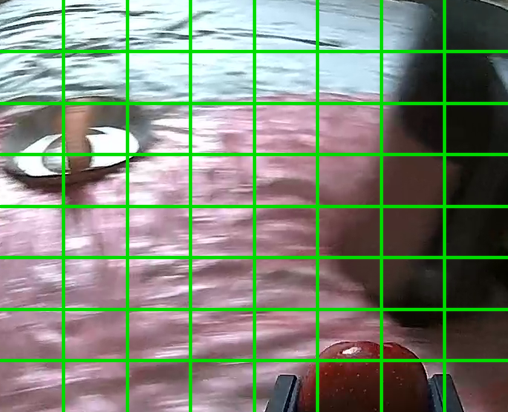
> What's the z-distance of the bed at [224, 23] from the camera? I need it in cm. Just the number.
94.3
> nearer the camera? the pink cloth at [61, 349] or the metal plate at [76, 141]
pink cloth
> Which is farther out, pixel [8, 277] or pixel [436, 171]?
pixel [8, 277]
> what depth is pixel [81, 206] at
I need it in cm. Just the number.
39.6
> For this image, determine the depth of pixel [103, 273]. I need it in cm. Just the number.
33.3
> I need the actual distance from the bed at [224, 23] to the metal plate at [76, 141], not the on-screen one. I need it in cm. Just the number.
61.5
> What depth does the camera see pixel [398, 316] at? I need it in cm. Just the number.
33.0
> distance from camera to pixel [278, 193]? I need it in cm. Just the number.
42.8
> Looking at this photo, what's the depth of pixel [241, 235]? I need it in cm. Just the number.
37.5
